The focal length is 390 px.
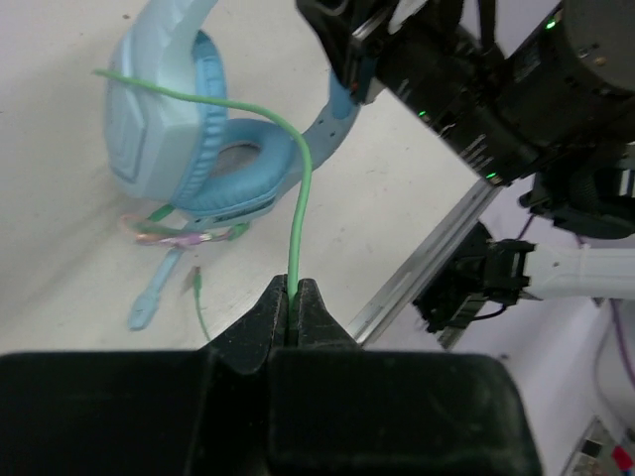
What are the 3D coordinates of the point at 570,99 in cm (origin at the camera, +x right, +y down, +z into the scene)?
(11.9, -6.5, 17.7)

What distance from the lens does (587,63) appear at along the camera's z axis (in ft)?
0.527

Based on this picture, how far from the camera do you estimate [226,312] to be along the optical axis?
19.01 inches

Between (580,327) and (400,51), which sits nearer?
(400,51)

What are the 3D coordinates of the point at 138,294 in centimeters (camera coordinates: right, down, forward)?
(-19.5, 5.9, 44.0)

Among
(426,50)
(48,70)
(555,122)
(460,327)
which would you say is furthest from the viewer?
(460,327)

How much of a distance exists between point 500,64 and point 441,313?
480mm

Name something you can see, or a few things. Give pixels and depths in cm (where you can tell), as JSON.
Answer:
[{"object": "earcup", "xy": [169, 139], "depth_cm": 21.9}, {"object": "thin green cable", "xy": [303, 190]}]

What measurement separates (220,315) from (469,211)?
46.8 cm

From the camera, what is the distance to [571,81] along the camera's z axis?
17.1 centimetres

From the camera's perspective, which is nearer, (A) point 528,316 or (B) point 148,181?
(B) point 148,181

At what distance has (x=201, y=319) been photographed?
466 millimetres

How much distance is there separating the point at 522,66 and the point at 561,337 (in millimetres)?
765

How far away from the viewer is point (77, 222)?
1.377ft

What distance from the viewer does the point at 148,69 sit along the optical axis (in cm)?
20.8

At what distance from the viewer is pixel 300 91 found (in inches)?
21.91

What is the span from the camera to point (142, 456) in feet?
0.095

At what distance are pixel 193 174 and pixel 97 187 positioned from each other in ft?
0.807
